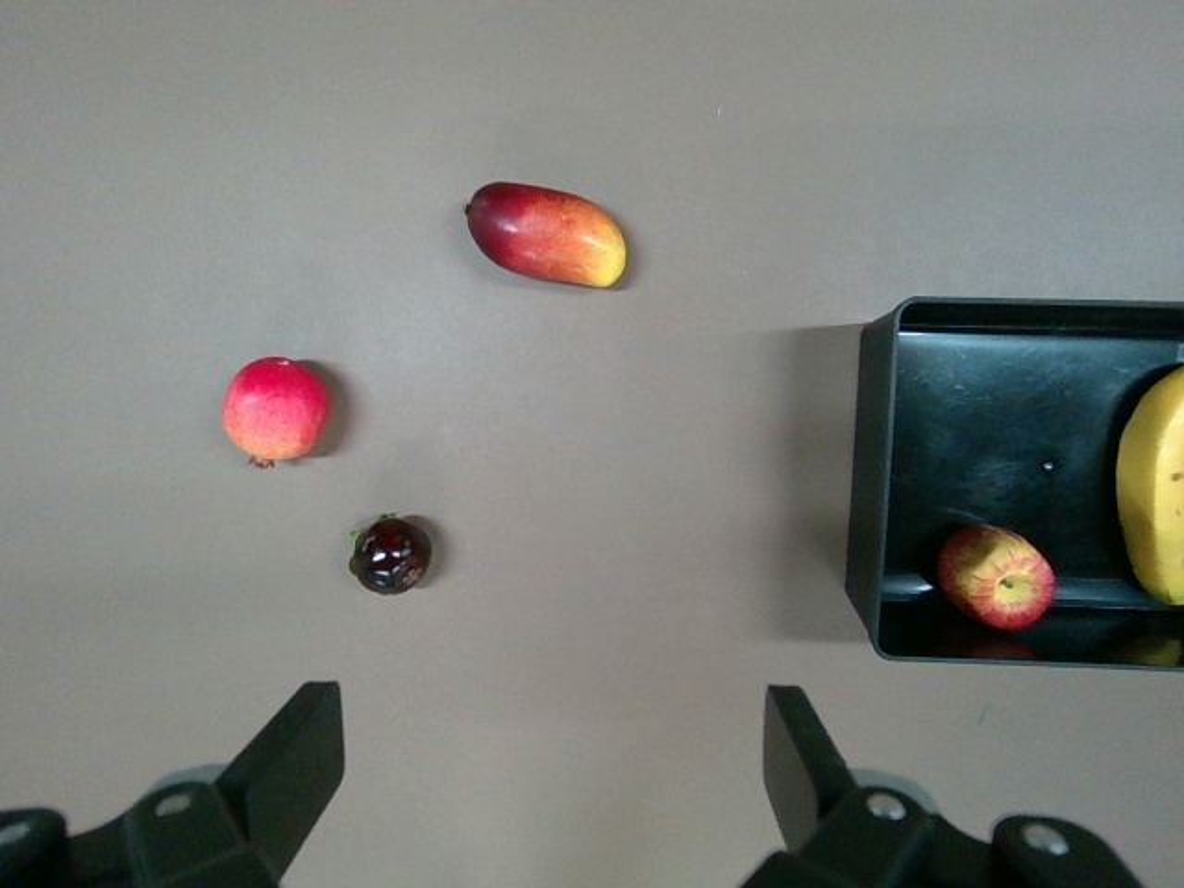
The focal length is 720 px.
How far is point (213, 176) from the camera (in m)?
0.571
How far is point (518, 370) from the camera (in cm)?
57.5
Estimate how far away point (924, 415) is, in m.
0.559
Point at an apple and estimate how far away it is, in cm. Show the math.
Position in the image: (996, 576)
Endpoints: (961, 609), (1028, 542)
Apparent size = √((1028 - 961)² + (609 - 542)²) = 95 px
Actual size ≈ 6.6 cm
Distance from the camera = focal length × actual size / apparent size = 720 × 6.6 / 95 = 50.0 cm
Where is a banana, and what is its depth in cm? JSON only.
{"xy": [1155, 487], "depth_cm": 50.5}
